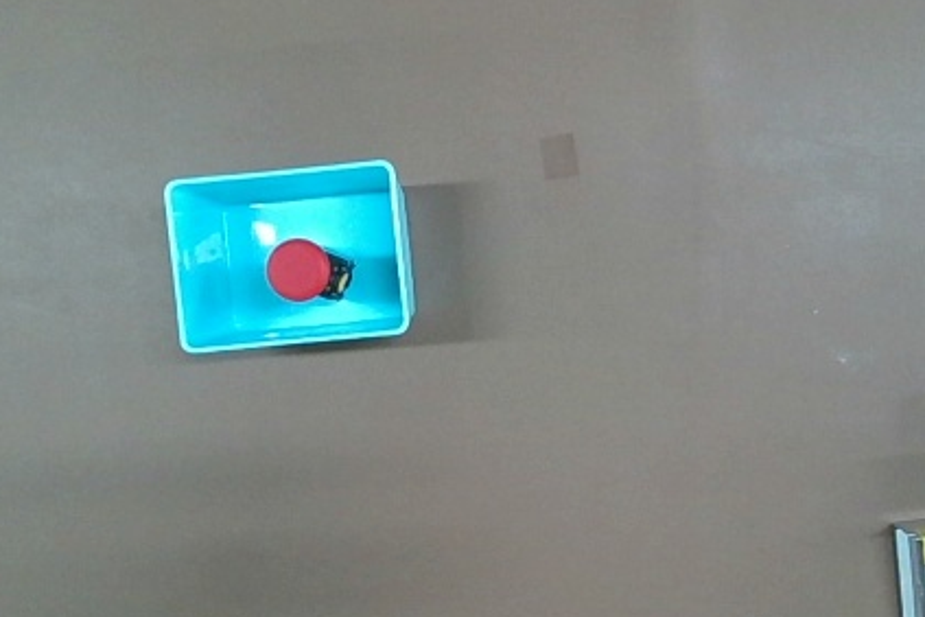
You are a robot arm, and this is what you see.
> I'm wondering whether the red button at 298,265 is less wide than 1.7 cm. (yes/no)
no
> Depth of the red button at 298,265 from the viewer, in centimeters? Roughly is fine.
52 cm
